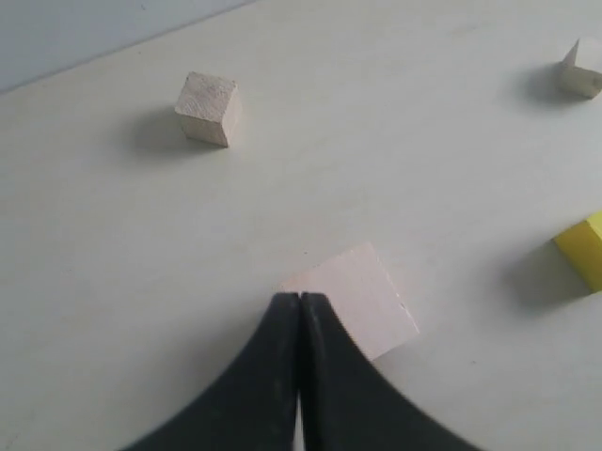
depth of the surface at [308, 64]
52.5 cm.
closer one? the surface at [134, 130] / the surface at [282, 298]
The surface at [282, 298].
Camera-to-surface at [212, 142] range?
48.9 cm.
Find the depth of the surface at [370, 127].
49.6 cm.
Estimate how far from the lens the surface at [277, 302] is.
10.9 cm.
